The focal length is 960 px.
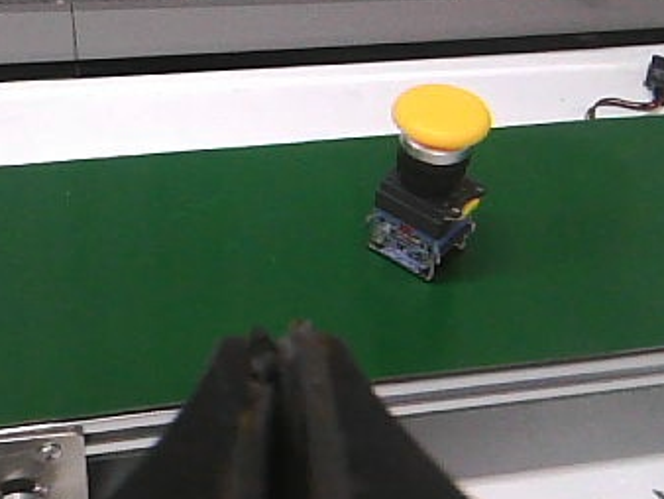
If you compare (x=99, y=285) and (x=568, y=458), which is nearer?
(x=99, y=285)

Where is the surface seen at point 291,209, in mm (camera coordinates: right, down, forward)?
(-18, -18, 434)

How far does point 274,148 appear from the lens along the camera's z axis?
464mm

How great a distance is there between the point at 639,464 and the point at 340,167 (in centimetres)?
18.6

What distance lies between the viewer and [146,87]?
616 mm

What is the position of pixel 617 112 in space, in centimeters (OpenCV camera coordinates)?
(18.4, -8.9, 63.1)

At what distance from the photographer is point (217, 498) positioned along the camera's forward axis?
7.6 centimetres

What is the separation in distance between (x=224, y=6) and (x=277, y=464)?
539 mm

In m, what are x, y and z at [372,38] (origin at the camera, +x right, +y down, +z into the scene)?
(0.028, -0.145, 0.657)

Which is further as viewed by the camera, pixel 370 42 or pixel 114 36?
pixel 370 42

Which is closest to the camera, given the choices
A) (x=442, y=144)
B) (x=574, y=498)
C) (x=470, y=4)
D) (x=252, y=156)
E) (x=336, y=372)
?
(x=336, y=372)

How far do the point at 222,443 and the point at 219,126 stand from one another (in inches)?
20.34

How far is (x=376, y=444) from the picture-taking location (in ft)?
0.283

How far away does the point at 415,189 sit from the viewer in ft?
1.257

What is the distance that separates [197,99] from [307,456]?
538 mm

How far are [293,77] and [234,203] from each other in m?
0.226

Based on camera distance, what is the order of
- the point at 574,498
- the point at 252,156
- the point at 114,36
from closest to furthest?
the point at 574,498, the point at 252,156, the point at 114,36

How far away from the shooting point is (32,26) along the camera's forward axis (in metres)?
0.591

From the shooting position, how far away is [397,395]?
1.227 ft

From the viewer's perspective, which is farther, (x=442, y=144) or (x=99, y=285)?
(x=99, y=285)

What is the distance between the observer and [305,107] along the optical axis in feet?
2.014

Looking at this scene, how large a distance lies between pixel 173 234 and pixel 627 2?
1.382 feet

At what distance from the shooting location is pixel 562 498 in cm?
42.6
